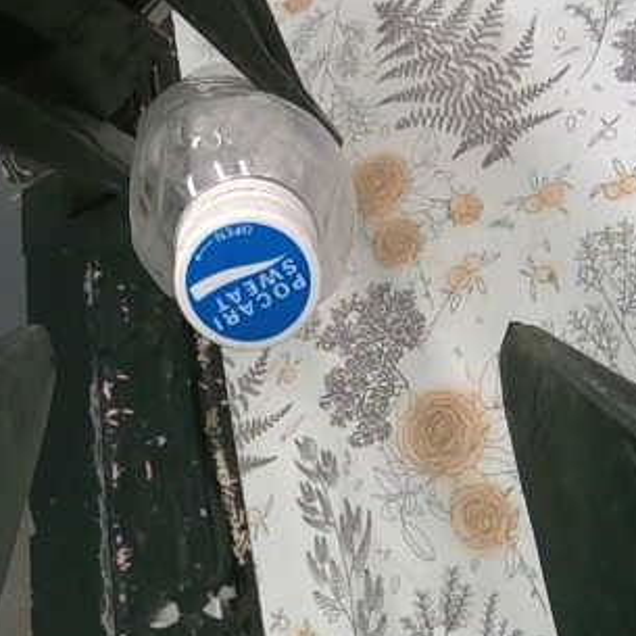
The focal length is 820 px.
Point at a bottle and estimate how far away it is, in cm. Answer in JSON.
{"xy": [245, 205], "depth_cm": 15.8}
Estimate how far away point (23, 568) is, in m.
0.463
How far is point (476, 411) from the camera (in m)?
0.373
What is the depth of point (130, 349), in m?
0.502
